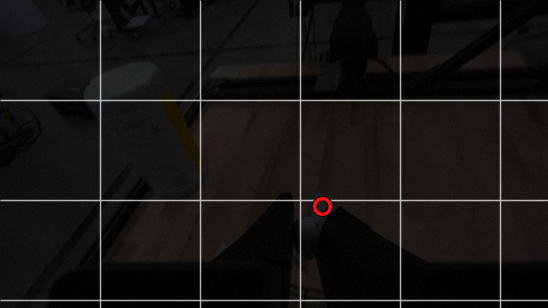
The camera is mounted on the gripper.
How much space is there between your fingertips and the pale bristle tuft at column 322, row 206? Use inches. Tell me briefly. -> It measures 0.7 inches.
